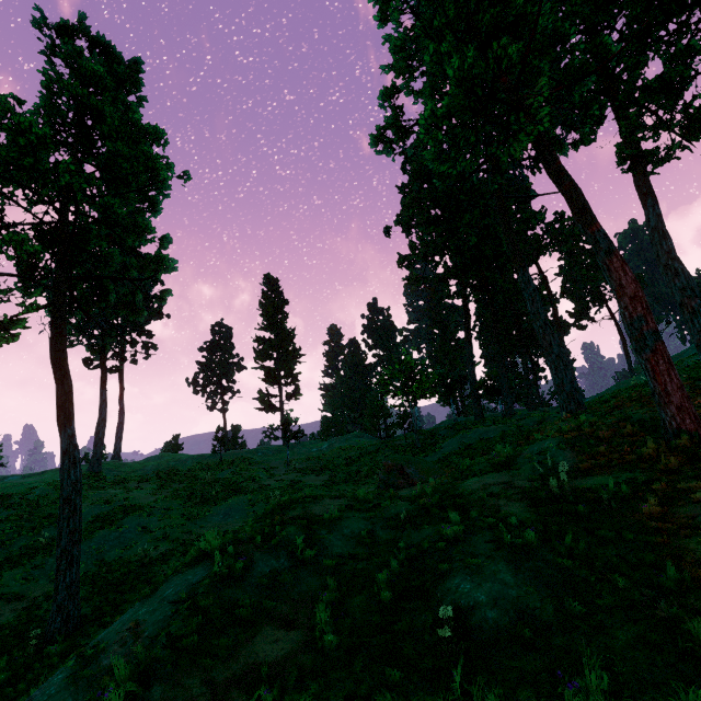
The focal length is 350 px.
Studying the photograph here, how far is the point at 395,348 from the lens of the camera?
206 feet

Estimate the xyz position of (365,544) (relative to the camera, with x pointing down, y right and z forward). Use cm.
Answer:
(465, 35, 838)

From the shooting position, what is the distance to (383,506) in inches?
377

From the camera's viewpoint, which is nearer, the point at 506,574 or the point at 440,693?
the point at 440,693

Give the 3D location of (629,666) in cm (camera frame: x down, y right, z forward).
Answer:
(332, 293, 368)

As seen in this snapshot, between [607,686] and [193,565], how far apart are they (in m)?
8.20

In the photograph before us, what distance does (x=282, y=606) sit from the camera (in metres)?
6.59

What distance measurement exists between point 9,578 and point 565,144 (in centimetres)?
2936

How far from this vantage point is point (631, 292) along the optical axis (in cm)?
903

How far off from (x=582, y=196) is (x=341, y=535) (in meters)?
11.3

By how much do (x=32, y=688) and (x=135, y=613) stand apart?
3351mm

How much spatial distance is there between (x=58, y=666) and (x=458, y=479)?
11783 mm

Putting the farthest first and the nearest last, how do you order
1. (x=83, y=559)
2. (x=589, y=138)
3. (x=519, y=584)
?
(x=589, y=138), (x=83, y=559), (x=519, y=584)

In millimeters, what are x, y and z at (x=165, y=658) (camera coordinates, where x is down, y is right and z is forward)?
(4543, -2719, 5164)

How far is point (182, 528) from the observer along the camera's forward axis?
60.1 feet

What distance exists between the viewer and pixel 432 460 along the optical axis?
22.2 meters

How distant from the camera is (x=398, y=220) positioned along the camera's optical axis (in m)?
41.8

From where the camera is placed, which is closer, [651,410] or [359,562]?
[359,562]

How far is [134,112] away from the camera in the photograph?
50.5 feet

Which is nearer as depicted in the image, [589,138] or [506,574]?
[506,574]

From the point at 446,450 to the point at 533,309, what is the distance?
10.1m

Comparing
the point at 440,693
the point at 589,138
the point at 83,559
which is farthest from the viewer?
the point at 589,138

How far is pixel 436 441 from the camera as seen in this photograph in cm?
2762
